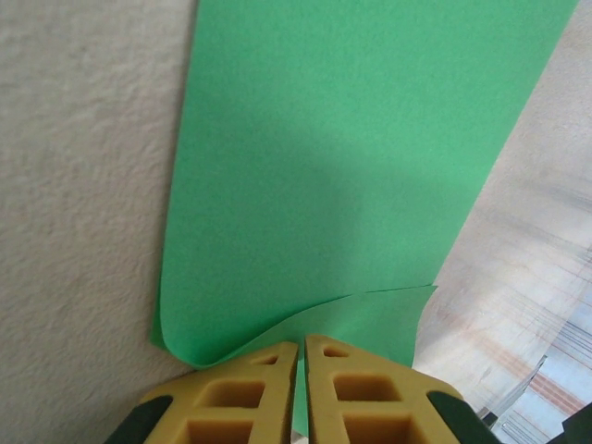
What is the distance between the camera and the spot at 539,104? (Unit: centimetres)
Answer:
11.7 centimetres
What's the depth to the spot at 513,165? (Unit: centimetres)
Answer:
12.7 centimetres
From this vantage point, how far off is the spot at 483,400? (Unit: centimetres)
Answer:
36.3 centimetres
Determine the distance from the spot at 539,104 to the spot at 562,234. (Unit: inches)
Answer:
6.1 inches
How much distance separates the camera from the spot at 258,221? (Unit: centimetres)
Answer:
6.5 centimetres
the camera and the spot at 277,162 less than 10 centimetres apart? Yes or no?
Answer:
yes
